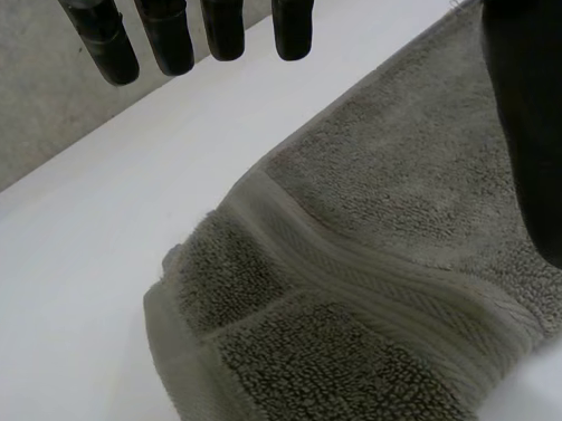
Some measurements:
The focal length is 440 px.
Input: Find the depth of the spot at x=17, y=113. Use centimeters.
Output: About 61.5cm.
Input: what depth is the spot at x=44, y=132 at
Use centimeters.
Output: About 63.8cm.
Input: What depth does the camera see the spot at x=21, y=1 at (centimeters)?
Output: About 56.9cm.
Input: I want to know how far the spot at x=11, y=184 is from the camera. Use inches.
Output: About 25.3in.
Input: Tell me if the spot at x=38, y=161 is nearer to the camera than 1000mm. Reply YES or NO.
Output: YES.
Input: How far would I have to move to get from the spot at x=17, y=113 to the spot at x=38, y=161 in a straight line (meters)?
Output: About 0.072m.
